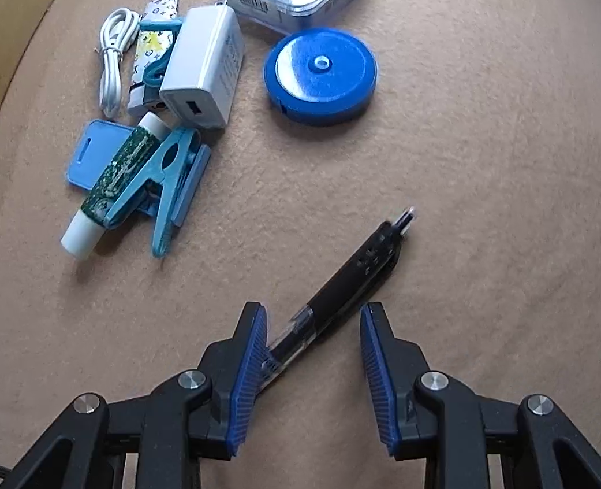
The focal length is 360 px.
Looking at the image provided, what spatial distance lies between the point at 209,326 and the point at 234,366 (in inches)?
2.21

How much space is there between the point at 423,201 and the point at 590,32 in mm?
190

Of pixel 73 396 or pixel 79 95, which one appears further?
pixel 79 95

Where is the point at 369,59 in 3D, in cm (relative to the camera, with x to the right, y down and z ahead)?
(3.0, -8.1, 13.9)

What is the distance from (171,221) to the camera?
138 millimetres

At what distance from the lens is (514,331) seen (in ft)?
0.41

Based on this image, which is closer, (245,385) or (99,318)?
(245,385)

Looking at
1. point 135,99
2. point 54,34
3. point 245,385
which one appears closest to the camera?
point 245,385

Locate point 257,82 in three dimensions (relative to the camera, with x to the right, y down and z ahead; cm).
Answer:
(-2.1, -7.6, 15.6)

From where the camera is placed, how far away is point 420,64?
0.15 m

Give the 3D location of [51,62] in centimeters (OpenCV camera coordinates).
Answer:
(-17.4, -12.1, 17.8)

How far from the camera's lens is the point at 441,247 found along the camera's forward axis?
0.14 meters

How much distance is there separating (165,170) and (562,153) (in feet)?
0.60

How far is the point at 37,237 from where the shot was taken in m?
0.15

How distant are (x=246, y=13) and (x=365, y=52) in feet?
0.24

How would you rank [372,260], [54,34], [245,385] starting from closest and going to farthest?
1. [245,385]
2. [372,260]
3. [54,34]

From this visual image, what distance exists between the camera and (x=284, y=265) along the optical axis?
0.14 metres

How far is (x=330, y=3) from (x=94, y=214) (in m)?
0.15

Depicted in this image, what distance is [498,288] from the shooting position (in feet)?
0.42

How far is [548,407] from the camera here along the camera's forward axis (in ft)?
0.20

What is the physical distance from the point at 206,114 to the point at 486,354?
0.499ft

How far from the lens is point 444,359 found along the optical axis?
0.417 feet

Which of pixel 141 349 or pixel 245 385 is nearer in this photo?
pixel 245 385
